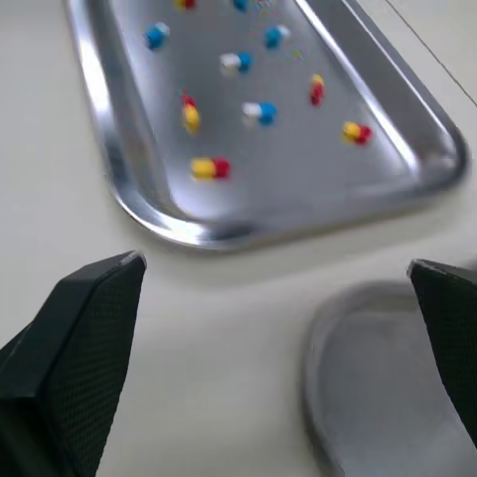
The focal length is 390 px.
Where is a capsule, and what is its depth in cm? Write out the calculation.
Location: (206, 168)
Edge pixels: (192, 168), (229, 168)
Size in pixels = 229 − 192 = 37 px
Physical size ≈ 2.0 cm
Depth = focal length × physical size / size in pixels = 390 × 2.0 / 37 = 21.1 cm
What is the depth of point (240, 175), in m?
0.215
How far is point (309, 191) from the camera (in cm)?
21.6
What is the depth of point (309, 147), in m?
0.236
